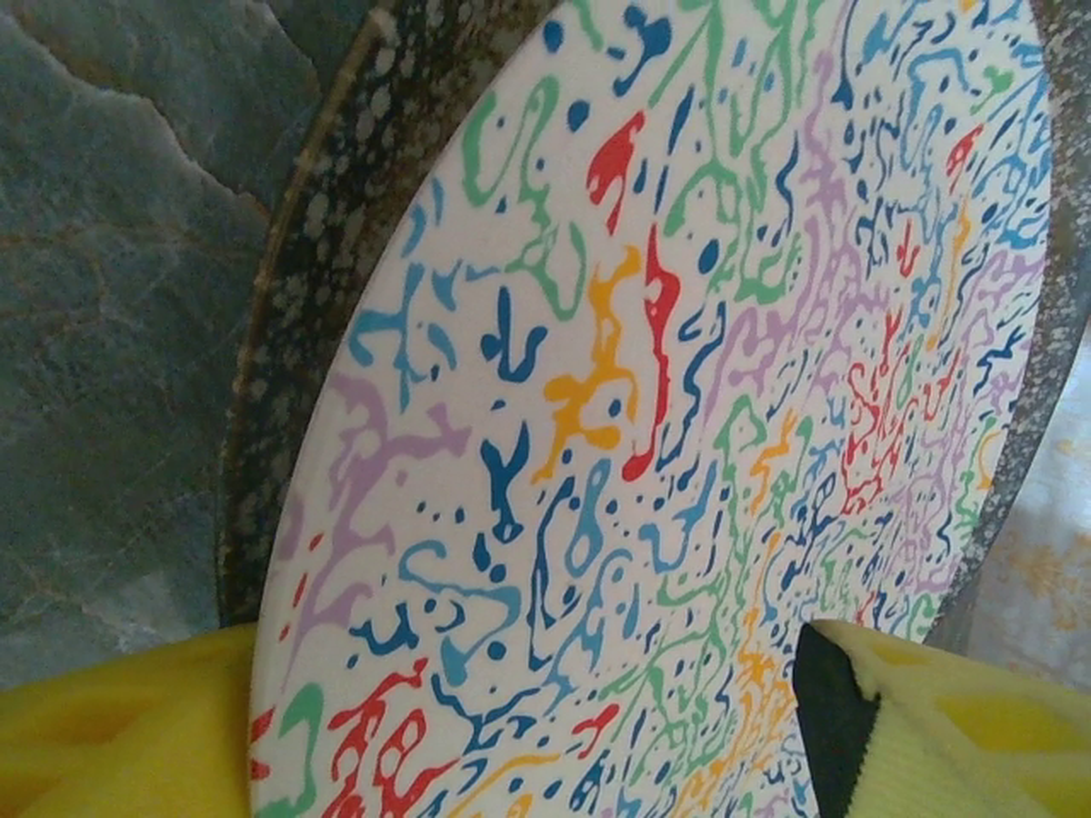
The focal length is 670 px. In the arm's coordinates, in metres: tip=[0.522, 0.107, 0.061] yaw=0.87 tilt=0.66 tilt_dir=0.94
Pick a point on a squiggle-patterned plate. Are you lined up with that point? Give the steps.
Squiggle-patterned plate: pixel (672, 387)
Spot straight below the gripper: (502, 617)
Error right in the image ≈ 0.039 m
Error up in the image ≈ 0.026 m
Image right, in the arm's axes = (cos(yaw), sin(yaw)) = (cos(0.87), sin(0.87)) = (0.645, 0.764)
Image up, in the arm's axes = (-sin(yaw), cos(yaw)) = (-0.764, 0.645)
Move = error right × image right + error up × image up = 0.039 × (0.645, 0.764) + 0.026 × (-0.764, 0.645) = (0.005, 0.047) m
Goal = tip + move = (0.522, 0.107) + (0.005, 0.047) = (0.527, 0.154) m
Length of the move = √(0.005² + 0.047²) = 0.047 m
Lined up (within 0.02 m)? 0.047 ≥ 0.02, so no
